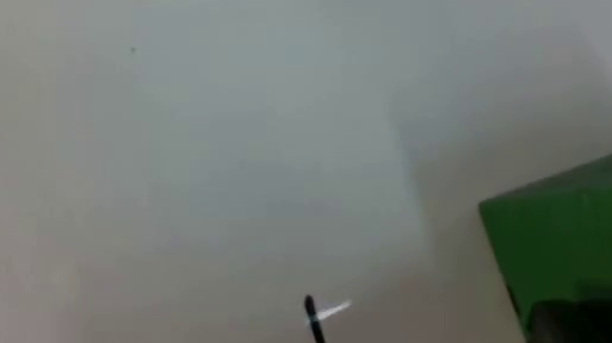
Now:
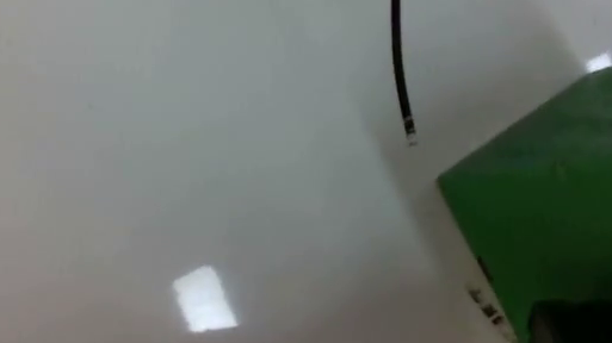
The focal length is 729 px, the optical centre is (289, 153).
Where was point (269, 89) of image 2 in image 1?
out of view
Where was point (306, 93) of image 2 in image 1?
out of view
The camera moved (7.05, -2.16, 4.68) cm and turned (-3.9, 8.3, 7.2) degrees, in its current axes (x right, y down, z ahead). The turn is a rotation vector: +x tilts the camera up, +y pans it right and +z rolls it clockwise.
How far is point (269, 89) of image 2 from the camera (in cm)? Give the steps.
Match in image 1: out of view, so can't triangulate
Depth by eye ≈ 13.5 cm
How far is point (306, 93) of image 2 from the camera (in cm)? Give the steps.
Match in image 1: out of view, so can't triangulate
Depth by eye ≈ 13.8 cm
